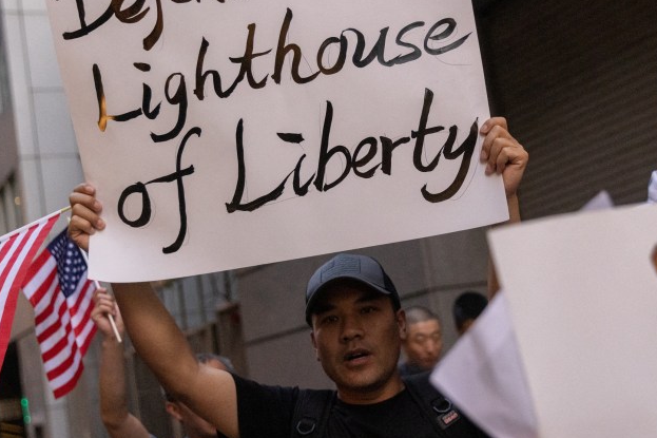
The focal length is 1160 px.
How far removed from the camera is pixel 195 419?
206 inches

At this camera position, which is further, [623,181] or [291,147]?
[623,181]

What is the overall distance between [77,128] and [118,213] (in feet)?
0.85

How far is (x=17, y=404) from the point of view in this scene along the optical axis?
89.4 ft

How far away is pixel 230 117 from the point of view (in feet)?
10.1

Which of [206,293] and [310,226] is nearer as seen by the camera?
[310,226]

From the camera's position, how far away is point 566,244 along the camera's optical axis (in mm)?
1589

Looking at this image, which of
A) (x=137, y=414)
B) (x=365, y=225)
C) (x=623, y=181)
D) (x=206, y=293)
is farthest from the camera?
(x=137, y=414)

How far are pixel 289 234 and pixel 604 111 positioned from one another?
15.3 ft

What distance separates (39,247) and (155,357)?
1446mm

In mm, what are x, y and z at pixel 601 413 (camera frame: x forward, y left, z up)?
(1579, -376, -268)

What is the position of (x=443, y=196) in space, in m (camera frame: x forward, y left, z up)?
(2.97, -0.30, 0.06)

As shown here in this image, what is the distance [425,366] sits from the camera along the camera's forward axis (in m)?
6.22

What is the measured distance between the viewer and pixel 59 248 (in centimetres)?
465

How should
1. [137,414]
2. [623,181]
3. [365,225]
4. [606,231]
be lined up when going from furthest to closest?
1. [137,414]
2. [623,181]
3. [365,225]
4. [606,231]

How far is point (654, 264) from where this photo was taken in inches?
64.4

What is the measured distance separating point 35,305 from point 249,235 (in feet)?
6.70

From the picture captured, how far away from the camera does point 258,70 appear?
3094 mm

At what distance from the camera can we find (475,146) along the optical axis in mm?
2984

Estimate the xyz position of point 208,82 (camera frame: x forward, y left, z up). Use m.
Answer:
(3.10, 0.32, 0.36)

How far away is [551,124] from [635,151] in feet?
3.20

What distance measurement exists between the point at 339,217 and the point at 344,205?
36mm

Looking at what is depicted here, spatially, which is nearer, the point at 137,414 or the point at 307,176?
the point at 307,176
